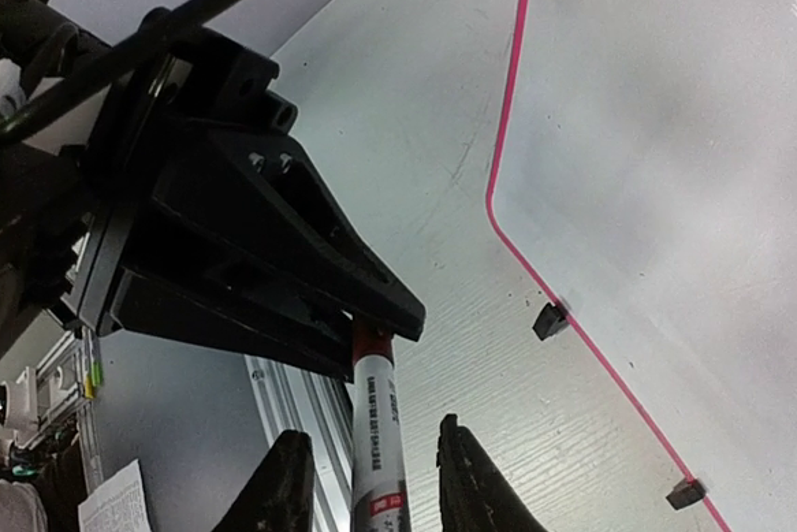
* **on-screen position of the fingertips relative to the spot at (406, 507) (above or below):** above
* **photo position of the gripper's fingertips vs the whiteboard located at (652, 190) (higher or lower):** lower
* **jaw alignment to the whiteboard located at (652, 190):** 12.8 cm right, 1.2 cm up
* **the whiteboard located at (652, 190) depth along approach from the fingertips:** 11.5 cm
